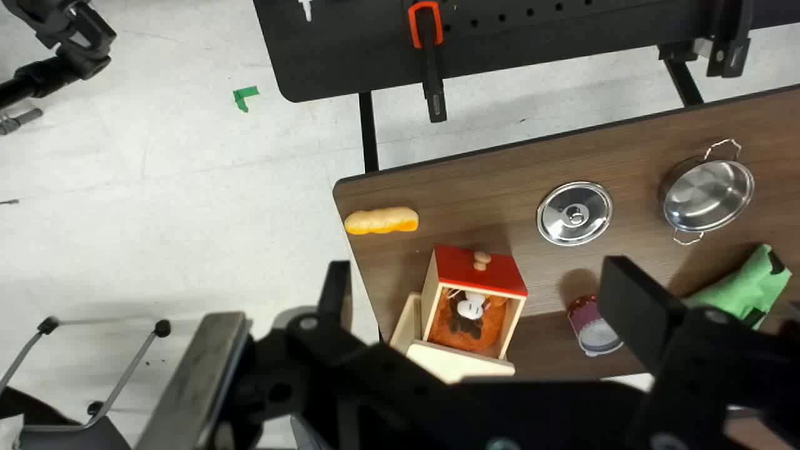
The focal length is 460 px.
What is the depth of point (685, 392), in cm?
8.2
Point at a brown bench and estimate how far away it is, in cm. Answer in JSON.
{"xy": [474, 194], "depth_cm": 61.6}
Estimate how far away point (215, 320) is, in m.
0.111
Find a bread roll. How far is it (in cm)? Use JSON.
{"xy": [380, 222], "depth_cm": 62.1}
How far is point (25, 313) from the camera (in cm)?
180.1
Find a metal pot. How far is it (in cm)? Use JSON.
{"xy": [709, 194], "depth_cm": 56.8}
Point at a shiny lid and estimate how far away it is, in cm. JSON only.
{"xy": [574, 214], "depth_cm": 61.2}
